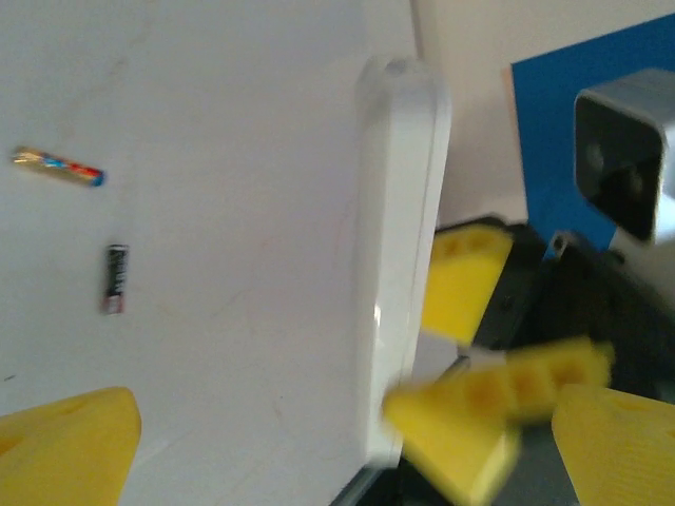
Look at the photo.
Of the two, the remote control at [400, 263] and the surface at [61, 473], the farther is the remote control at [400, 263].
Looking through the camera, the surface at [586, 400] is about 8 centimeters away.
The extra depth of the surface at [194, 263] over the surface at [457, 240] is 12 centimeters.
